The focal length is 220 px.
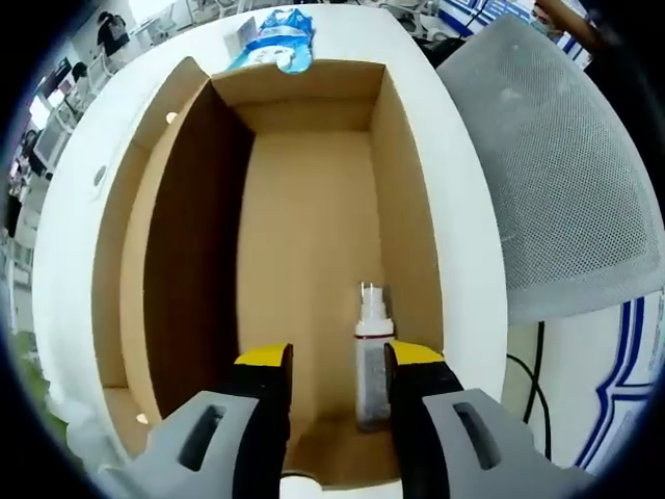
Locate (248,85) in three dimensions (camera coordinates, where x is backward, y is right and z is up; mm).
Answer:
(-137, -78, 138)

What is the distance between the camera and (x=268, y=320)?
0.547 ft

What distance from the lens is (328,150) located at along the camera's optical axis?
0.677ft

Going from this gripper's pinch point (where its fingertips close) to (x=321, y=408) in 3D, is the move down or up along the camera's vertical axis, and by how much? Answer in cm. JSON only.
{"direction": "down", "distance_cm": 8.6}

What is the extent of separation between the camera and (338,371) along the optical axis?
0.161m

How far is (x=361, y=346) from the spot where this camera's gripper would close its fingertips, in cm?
3.1

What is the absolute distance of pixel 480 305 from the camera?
0.186m

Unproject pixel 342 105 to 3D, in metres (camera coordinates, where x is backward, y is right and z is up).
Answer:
(-0.177, 0.001, 0.134)

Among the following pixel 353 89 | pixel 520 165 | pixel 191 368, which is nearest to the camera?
pixel 191 368

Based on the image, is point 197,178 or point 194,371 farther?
point 197,178

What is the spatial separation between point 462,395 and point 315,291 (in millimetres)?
137

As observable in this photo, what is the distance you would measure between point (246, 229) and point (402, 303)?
0.142 m

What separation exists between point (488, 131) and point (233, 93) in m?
0.321

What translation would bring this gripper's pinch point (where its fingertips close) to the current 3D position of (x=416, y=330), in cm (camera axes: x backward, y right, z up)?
(0.7, 4.6, 0.3)

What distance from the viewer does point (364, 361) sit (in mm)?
140

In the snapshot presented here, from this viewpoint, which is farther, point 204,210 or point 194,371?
point 204,210

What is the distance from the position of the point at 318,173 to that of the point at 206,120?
0.116 m

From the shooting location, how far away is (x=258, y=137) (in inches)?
8.07

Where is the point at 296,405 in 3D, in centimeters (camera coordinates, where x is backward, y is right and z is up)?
(-15.1, -3.8, -13.5)

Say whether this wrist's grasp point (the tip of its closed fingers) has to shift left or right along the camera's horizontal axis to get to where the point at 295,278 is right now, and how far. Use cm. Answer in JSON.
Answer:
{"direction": "left", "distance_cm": 3.5}

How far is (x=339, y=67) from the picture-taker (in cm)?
13.2

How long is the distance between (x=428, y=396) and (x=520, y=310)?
0.212 m

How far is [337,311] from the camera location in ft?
0.568

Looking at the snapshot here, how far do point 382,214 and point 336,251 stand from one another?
5.0 centimetres

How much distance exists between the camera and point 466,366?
6.73 inches

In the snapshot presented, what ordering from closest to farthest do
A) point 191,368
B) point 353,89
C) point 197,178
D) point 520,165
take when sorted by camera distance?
point 191,368, point 197,178, point 353,89, point 520,165

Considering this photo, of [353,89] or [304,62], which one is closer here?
[304,62]
